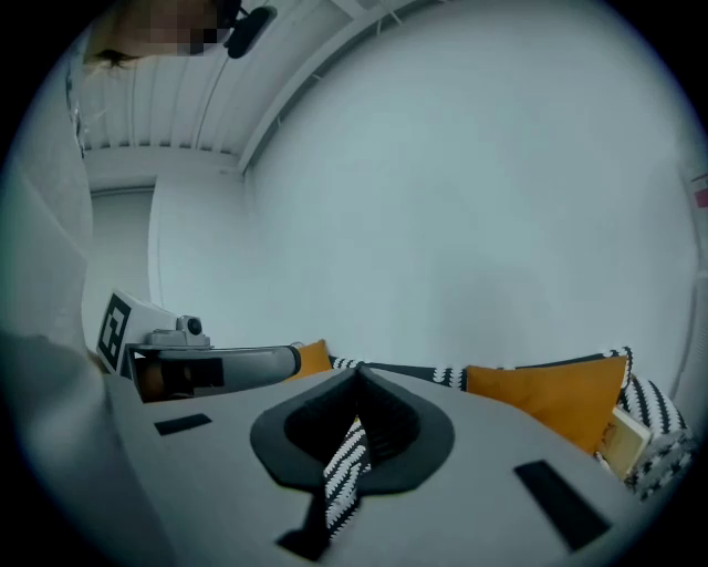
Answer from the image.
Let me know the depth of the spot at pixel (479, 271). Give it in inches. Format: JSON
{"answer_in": 21.0}
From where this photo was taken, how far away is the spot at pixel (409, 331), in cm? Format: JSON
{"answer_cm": 73.0}
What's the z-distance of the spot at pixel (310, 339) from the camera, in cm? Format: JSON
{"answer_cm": 118.1}
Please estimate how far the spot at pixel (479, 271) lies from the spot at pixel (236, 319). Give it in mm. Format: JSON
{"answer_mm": 1880}
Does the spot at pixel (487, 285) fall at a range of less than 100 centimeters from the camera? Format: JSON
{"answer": true}
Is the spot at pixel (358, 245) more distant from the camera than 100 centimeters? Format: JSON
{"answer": false}
